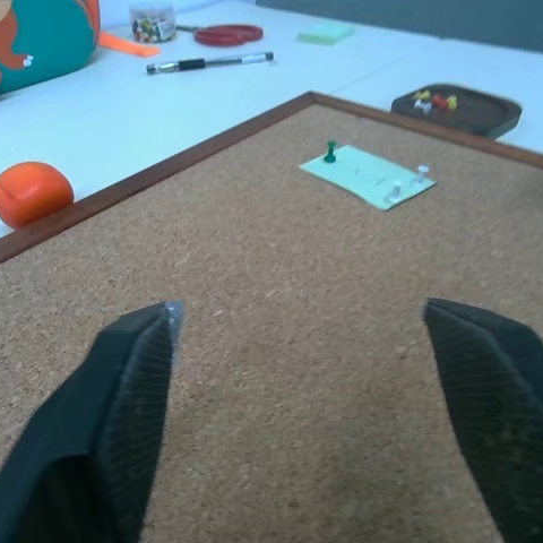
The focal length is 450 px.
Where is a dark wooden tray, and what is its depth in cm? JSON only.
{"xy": [487, 115], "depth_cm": 35.8}
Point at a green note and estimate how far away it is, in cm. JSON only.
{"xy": [384, 183], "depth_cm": 27.2}
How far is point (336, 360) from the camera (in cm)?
17.3
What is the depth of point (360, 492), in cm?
13.5
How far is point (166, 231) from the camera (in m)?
0.24
